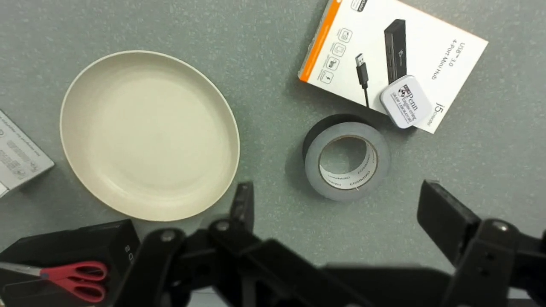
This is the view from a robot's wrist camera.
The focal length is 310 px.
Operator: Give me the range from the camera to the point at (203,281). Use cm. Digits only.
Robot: 11.6
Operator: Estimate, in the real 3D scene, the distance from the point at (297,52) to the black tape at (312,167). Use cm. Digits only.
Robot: 15.7
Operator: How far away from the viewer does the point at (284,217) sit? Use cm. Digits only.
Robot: 51.8
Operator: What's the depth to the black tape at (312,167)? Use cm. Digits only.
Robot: 42.3
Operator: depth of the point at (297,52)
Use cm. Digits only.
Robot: 42.4
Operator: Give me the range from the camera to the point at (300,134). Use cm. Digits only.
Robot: 46.5
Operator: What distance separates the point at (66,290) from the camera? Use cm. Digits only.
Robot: 46.3
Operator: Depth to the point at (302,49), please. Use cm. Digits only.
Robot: 42.2
